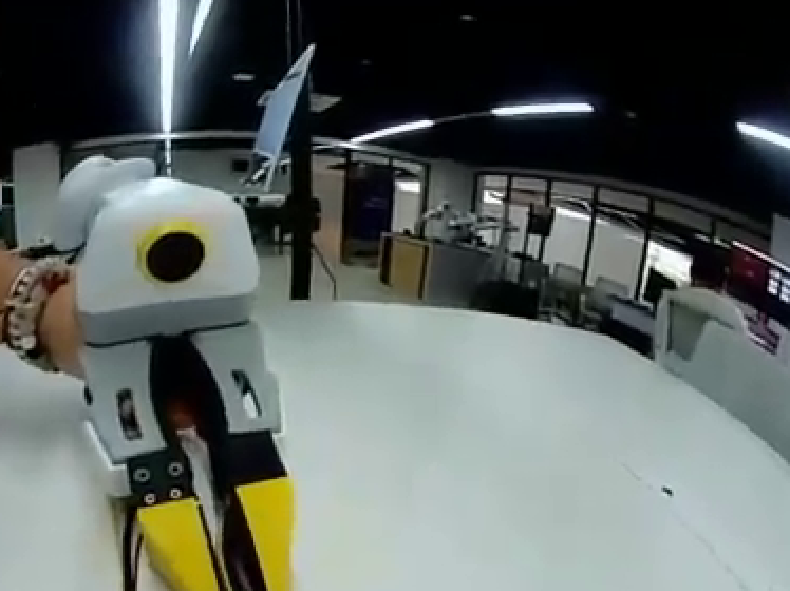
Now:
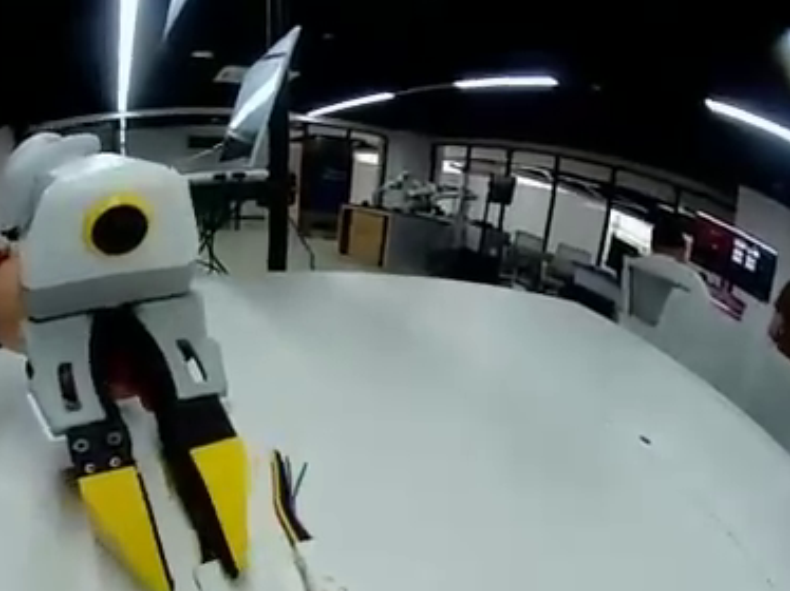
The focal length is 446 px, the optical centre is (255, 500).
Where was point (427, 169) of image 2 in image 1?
[468, 199]
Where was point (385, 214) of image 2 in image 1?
[425, 243]
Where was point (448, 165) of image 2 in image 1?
[489, 195]
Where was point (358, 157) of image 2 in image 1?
[399, 185]
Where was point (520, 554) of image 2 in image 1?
out of view
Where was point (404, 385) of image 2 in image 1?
[406, 421]
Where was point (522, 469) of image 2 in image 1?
[525, 520]
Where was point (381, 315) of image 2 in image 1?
[397, 346]
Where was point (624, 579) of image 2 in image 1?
out of view
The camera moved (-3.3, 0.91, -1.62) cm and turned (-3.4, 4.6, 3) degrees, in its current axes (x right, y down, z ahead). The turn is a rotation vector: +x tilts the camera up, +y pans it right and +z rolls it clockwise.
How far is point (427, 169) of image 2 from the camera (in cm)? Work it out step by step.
Same point in image 1: (468, 199)
Lens distortion: too large to triangulate
Depth ~ 481.5 cm
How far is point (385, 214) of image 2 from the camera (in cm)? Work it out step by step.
Same point in image 1: (425, 243)
Lens distortion: too large to triangulate
Depth ~ 406.8 cm
